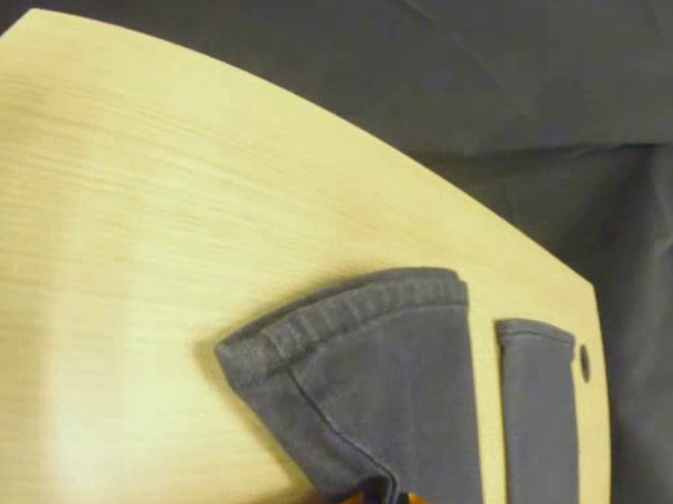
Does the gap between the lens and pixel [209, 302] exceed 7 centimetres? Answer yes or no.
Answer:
yes
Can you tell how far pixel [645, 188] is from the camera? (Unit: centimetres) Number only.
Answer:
96.2
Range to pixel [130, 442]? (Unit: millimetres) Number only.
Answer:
125
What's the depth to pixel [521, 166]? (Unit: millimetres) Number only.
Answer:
1196
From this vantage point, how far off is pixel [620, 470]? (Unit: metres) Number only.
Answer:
0.648
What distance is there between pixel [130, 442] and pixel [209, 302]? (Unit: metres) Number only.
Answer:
0.074
